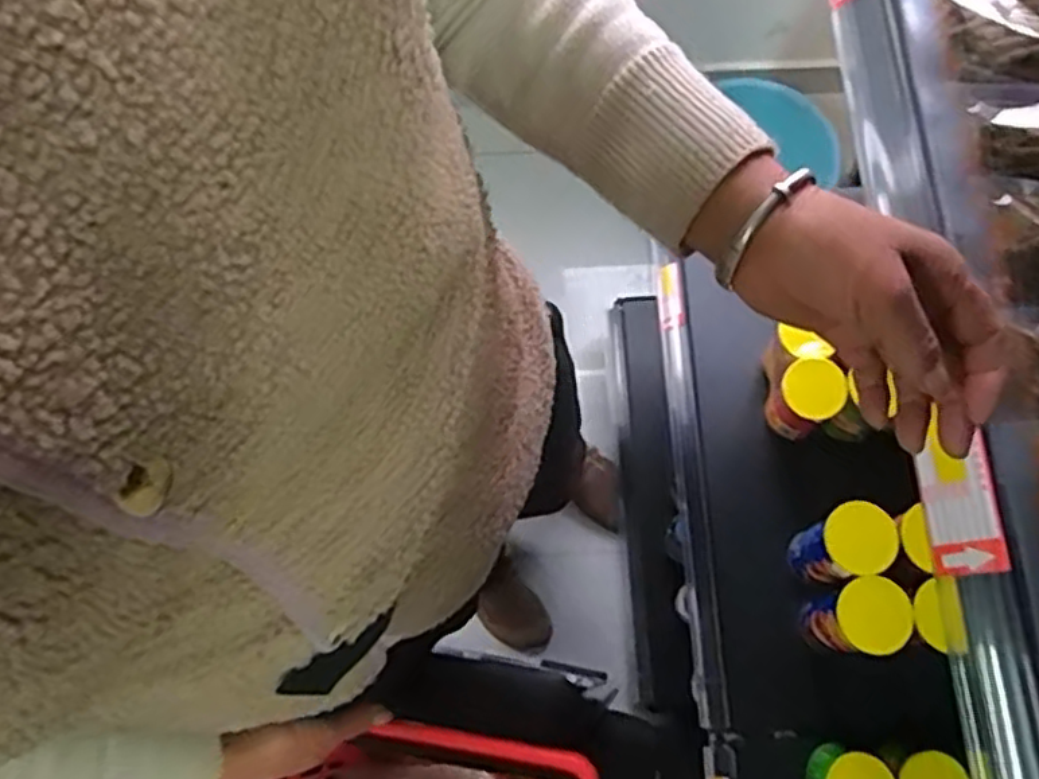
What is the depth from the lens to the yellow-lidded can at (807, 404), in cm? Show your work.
Edges: (765, 399), (849, 399)
True size parallel to the image plane: about 9.9 cm
Apparent size = 849 - 765 = 84 px
Focal length: about 830 px
Distance from the camera = focal length * true size / apparent size = 830 * 9.9 / 84 = 97.8 cm
